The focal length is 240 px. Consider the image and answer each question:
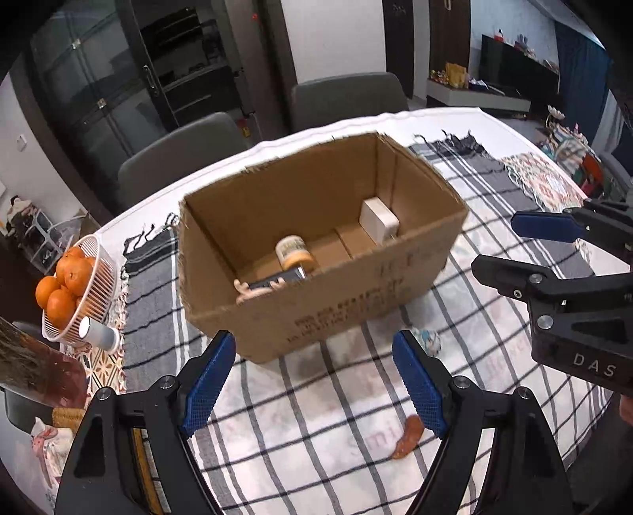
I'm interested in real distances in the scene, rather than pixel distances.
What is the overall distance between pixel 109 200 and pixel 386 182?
184.7cm

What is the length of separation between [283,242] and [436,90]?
9.055ft

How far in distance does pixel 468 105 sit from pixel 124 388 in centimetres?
314.5

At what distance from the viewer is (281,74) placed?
1.02 metres

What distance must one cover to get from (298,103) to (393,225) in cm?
49.6

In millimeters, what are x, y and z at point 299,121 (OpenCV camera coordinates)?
(-39, -404, 578)

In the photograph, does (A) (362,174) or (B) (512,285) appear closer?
(B) (512,285)

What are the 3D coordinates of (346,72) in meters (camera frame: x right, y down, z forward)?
(0.192, -1.160, 1.079)

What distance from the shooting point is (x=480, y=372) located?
0.22 metres

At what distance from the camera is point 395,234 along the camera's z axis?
30.5 centimetres

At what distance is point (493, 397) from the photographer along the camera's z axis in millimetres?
59

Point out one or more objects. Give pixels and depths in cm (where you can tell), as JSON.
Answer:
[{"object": "white block", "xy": [378, 220], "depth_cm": 29.6}, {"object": "small grey-white cylinder", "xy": [99, 335]}, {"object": "small white-blue toy", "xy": [429, 341], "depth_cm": 23.5}, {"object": "open cardboard box", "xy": [348, 301], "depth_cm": 20.4}, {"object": "yellow-lidded jar", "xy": [295, 253], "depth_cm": 29.5}, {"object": "pale figurine", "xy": [250, 293]}]

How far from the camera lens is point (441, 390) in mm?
68

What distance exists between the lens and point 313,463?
20.2 cm

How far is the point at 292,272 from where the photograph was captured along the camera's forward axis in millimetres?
275

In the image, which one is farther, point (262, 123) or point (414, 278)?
point (262, 123)

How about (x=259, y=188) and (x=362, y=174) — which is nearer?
(x=259, y=188)

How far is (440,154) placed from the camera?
1.459 ft
